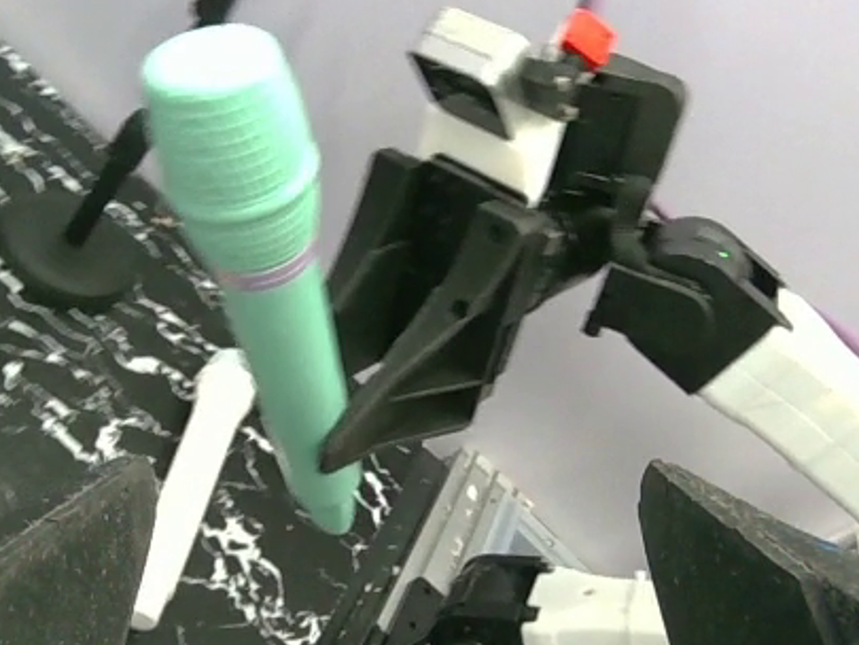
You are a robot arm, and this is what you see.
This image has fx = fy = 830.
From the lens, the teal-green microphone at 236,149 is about 218 mm away.
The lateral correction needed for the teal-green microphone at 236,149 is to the left.
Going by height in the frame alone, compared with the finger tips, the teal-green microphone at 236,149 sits higher.
